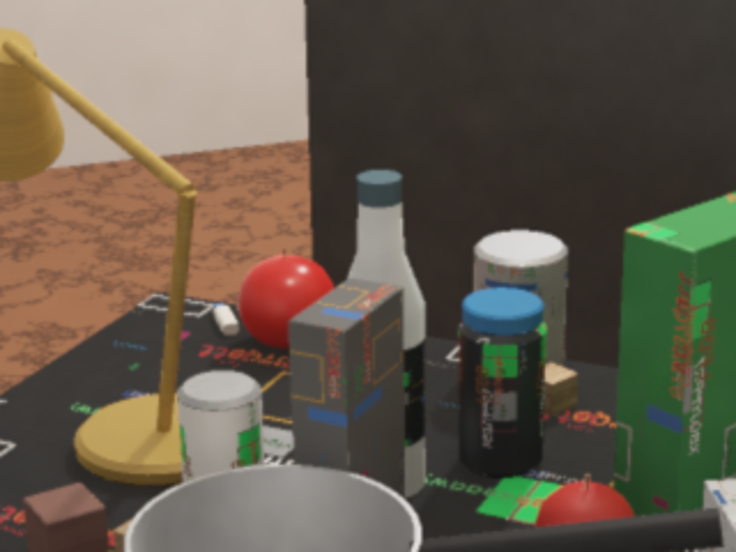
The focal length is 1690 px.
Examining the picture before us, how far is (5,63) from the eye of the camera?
1.309m

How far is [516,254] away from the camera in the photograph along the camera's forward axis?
1.341 meters

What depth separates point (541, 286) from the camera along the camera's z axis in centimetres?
133.5

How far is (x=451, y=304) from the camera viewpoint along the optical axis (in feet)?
6.037

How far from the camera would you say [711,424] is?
111.8cm

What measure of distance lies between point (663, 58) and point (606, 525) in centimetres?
81.1

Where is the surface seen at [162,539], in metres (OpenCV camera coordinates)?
(-0.124, 0.159, 1.012)

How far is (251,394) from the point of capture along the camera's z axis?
3.450ft

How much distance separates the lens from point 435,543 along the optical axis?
94.9cm

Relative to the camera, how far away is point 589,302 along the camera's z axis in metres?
1.768

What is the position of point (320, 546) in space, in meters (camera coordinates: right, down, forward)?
(-0.030, 0.170, 1.055)
